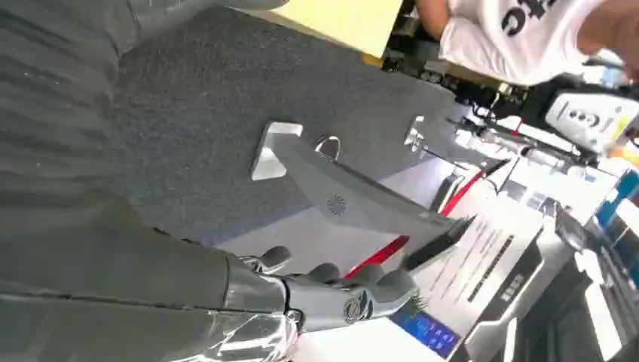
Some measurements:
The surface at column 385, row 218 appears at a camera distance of 3.7 ft.
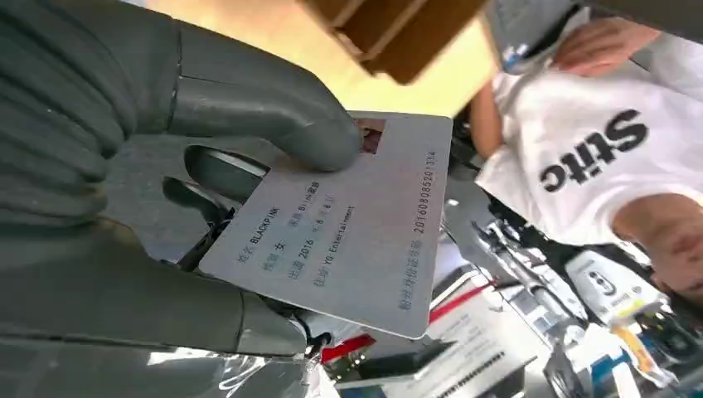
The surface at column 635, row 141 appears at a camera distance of 2.1 ft.
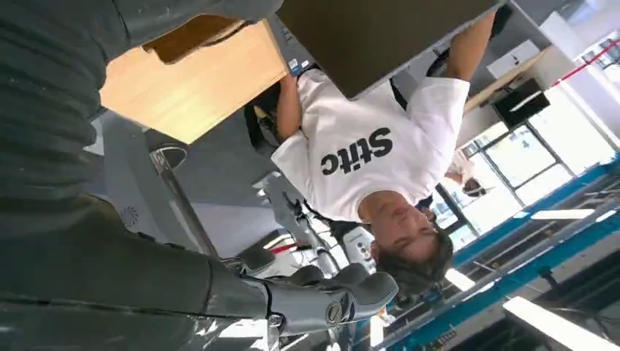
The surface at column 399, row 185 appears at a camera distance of 2.7 ft.
